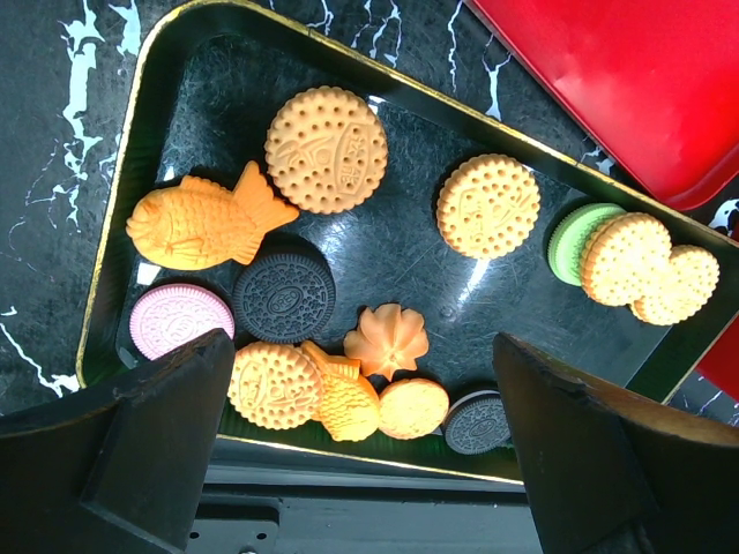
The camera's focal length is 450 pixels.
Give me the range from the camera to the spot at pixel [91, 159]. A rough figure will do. Roughly 17 centimetres.
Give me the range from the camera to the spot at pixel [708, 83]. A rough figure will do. Roughly 21 centimetres.
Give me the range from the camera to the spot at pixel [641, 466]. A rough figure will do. Roughly 7 centimetres.
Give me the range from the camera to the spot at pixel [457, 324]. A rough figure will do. Roughly 24 centimetres.
